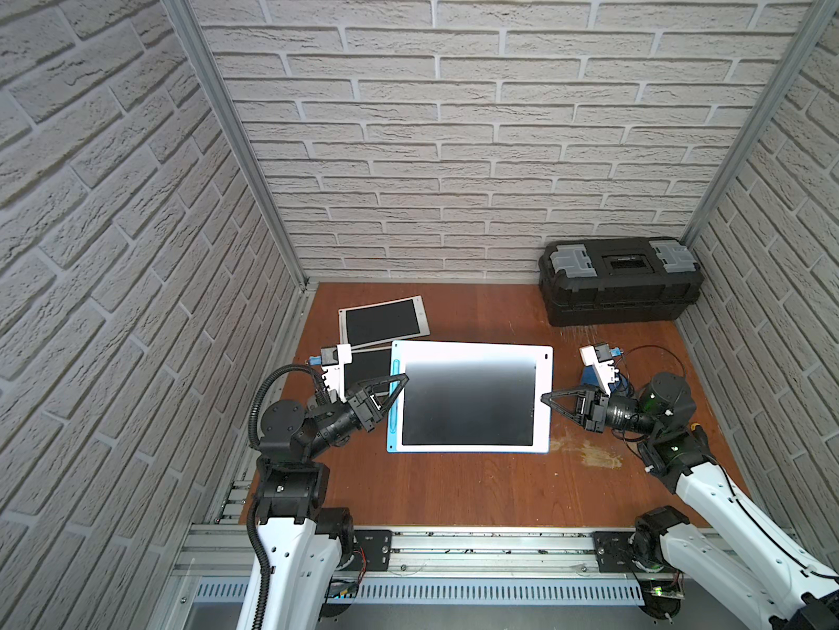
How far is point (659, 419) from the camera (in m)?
0.591
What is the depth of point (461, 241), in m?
1.160
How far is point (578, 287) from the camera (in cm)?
99.1
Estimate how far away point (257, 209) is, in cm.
101.1
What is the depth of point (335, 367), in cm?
59.7
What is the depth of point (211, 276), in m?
0.824
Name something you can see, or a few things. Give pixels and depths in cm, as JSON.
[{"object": "black plastic toolbox", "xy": [625, 280], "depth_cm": 100.1}]
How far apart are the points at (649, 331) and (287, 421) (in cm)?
99.2
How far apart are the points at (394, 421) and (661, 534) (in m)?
0.490
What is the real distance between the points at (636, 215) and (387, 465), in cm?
94.5
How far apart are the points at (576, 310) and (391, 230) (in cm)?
58.2
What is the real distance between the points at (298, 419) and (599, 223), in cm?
95.3
